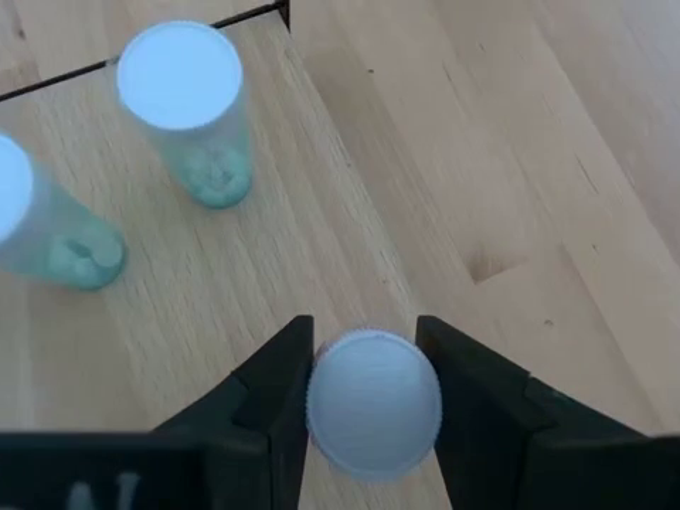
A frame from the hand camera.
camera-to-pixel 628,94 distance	9.2in.
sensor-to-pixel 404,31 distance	9.0in.
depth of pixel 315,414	3.3in.
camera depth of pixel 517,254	8.3in.
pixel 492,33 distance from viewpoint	9.2in.
